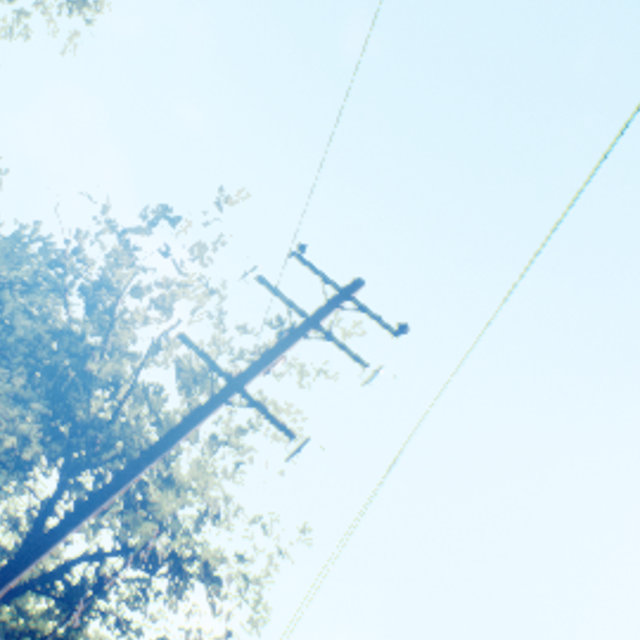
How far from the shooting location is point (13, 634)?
163ft

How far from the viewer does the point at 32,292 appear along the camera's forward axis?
194 ft

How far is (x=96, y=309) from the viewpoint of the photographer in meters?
35.9

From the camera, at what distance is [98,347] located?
36.1m
